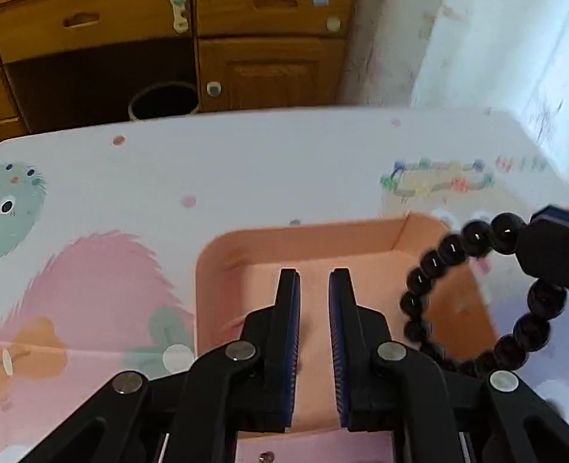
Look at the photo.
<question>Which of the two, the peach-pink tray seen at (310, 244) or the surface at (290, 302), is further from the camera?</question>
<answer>peach-pink tray seen at (310, 244)</answer>
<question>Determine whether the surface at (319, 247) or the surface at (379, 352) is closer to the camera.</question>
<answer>surface at (379, 352)</answer>
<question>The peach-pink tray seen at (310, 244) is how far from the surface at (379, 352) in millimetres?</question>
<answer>176</answer>
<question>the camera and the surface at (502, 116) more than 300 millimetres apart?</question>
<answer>Yep.</answer>
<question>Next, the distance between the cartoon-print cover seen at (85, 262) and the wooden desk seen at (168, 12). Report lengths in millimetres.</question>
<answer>589</answer>
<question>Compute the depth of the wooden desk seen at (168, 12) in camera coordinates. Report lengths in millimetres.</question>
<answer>617</answer>
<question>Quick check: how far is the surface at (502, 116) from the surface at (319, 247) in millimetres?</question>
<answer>348</answer>
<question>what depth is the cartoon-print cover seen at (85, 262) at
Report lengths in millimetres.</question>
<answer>261</answer>
